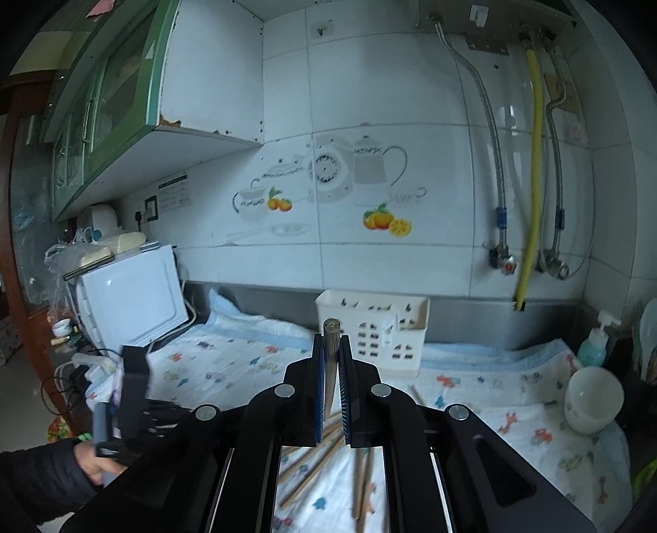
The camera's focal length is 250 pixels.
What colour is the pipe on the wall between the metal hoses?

Yellow

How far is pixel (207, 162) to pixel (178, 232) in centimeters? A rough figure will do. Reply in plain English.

roughly 26 centimetres

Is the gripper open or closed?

Nearly closed, on a wooden object

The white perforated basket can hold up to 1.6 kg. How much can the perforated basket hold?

1.6 kg

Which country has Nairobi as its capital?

Kenya

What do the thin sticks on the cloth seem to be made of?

They seem to be made of wood.

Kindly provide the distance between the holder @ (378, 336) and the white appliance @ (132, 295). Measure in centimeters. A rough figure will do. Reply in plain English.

Estimated: 60 centimetres.

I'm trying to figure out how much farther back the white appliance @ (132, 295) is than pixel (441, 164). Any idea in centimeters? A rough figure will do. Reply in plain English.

About 9 centimetres further away.

